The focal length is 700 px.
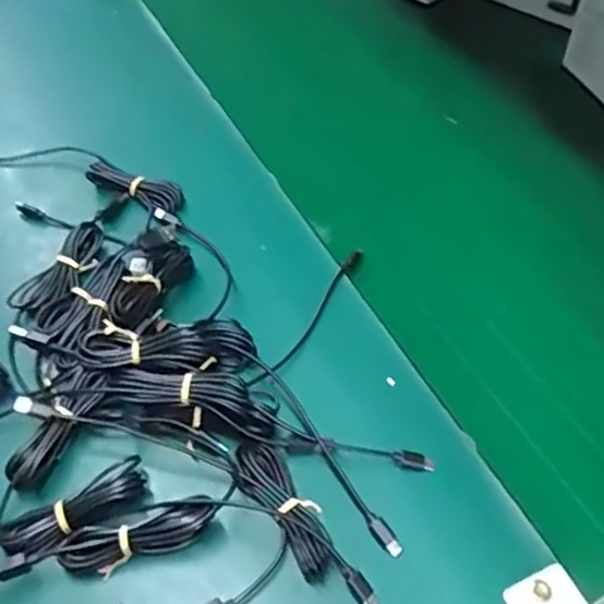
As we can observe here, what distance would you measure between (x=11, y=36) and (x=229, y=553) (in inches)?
27.51

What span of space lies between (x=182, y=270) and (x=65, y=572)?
22.4 centimetres

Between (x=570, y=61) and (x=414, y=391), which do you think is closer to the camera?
(x=414, y=391)

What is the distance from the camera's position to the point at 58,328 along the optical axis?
0.502 m

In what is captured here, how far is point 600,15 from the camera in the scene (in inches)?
25.29

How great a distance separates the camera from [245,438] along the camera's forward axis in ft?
1.492

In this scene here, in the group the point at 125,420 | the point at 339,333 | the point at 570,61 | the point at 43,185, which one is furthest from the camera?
the point at 570,61

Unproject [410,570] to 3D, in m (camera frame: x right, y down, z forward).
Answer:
(0.063, 0.157, 0.420)

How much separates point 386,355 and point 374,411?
4.8cm

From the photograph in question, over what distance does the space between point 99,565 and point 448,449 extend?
0.226 m

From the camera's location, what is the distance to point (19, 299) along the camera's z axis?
1.722 ft

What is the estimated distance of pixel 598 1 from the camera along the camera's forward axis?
2.098 feet

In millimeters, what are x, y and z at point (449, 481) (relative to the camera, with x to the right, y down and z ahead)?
(91, 111, 447)

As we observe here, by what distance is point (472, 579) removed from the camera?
41.7cm

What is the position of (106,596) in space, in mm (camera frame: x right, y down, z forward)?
(-115, 173, 410)

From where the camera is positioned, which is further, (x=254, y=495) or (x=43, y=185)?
(x=43, y=185)

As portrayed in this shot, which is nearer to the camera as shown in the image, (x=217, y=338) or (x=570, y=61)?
(x=217, y=338)

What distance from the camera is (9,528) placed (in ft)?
1.381

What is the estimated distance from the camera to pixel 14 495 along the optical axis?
1.433 ft

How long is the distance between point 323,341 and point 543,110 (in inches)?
14.61

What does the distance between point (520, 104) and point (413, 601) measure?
499 mm

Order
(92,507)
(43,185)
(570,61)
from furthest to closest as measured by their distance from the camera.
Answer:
(570,61), (43,185), (92,507)

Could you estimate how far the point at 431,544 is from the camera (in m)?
0.426
